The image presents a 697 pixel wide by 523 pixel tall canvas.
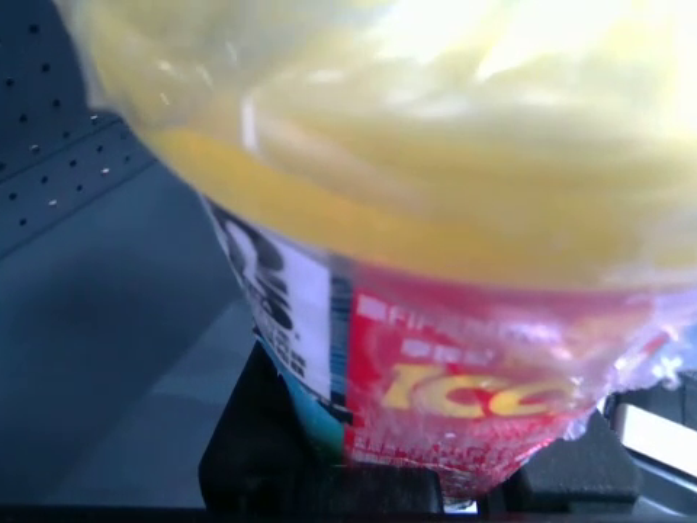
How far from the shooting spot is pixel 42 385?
27.4 centimetres

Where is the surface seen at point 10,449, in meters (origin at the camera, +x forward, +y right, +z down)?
(0.246, -0.176, 0.098)

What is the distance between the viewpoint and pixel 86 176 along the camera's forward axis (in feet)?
1.216

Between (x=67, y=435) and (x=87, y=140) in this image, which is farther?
(x=87, y=140)

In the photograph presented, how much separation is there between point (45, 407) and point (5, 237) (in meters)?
0.136

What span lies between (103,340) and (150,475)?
97 millimetres

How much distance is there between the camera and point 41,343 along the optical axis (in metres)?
0.293

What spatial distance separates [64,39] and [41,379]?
21.3 centimetres

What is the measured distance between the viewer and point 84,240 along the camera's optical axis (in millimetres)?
361

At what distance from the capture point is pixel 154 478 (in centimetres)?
25.6

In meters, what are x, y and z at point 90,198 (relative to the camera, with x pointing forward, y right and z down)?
(0.384, -0.208, -0.051)

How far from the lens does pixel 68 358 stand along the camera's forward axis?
0.953ft

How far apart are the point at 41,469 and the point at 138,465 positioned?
0.153 feet

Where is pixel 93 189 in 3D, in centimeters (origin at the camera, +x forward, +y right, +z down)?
(38.4, -20.5, -5.8)

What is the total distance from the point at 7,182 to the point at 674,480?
57.5 centimetres

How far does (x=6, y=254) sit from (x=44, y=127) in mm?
95

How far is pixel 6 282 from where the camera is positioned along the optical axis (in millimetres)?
321

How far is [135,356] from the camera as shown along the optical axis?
0.999 feet

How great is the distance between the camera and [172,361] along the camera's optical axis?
0.310 metres
